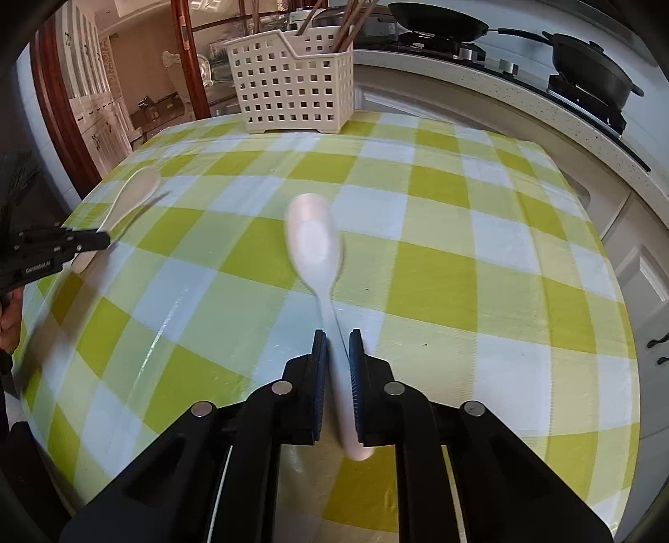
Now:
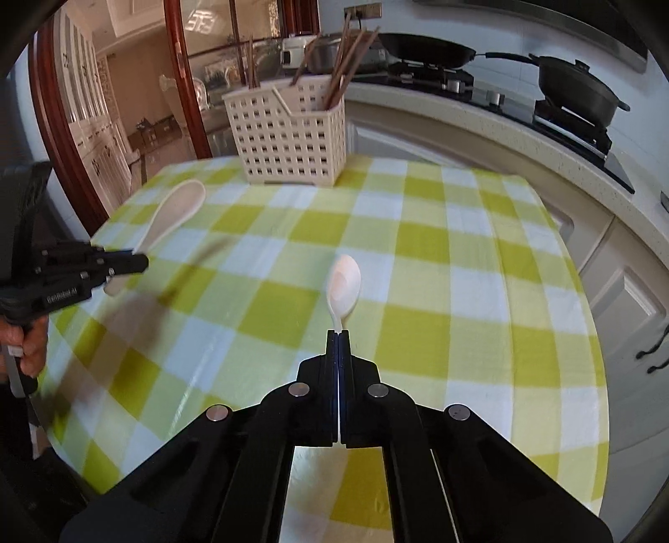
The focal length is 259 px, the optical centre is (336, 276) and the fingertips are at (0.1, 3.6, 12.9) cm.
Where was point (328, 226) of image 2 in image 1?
[332, 166]
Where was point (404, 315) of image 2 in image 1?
[421, 254]
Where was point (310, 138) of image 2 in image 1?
[315, 81]
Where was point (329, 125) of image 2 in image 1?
[337, 68]
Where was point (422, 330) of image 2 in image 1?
[444, 273]
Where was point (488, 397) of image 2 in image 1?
[524, 357]
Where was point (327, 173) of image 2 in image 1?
[332, 118]
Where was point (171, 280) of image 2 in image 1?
[155, 224]
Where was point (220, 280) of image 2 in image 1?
[206, 219]
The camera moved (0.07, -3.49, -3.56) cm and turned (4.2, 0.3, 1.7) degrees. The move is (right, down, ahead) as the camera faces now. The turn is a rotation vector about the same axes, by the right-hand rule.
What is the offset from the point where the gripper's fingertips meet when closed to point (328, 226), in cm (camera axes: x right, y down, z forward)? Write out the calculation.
Same point in image 1: (332, 166)
Lens distortion: too large to triangulate
Estimated depth ≈ 27.9 cm
Right of the camera = (x - centre x) * depth / focal length = (328 - 336) * 27.9 / 259 = -0.9 cm
Down from the camera = (y - centre y) * depth / focal length = (226 - 276) * 27.9 / 259 = -5.4 cm
Offset = (right, down, depth) - fingertips = (-0.9, -5.4, 27.9) - (0.1, 3.6, 12.9) = (-1.0, -9.0, 15.0) cm
If I closed now, would that point be between the fingertips? no
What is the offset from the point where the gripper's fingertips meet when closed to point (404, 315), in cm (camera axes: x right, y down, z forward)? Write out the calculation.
Same point in image 1: (421, 254)
Lens distortion: small
With the camera's turn undone = (421, 254) rotated by (-4.2, -0.3, -1.7) degrees = (419, 271)
Disparity in y = 271 - 315 = -44 px
Pixels from centre = 271 - 276 = -5 px
Depth = (focal length * move down - pixels from centre * move ahead) / disparity = (259 * (-3.49) - (-5) * (-3.56)) / (-44) = (-903.91 - 17.8) / (-44) = -921.71 / (-44) = 20.9 cm
Right of the camera ≈ 5.7 cm
Down from the camera ≈ 3.3 cm
Offset = (right, down, depth) - fingertips = (5.7, 3.3, 20.9) - (0.1, 3.6, 12.9) = (5.6, -0.3, 8.0) cm
If I closed now, would that point be between the fingertips? no
